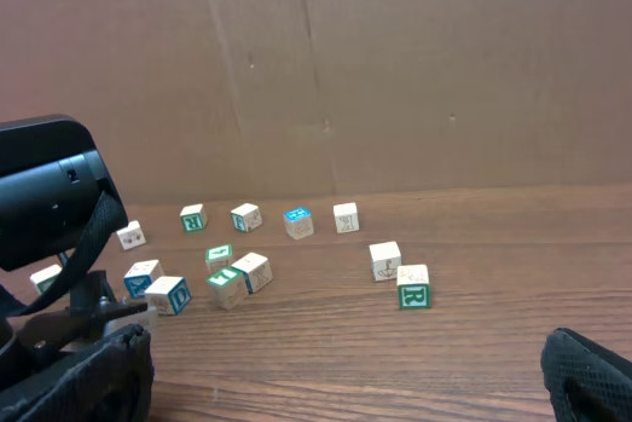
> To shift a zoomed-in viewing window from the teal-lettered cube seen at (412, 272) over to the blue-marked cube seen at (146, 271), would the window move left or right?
Left
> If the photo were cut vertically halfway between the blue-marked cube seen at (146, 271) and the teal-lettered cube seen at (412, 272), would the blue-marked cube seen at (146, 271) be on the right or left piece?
Left
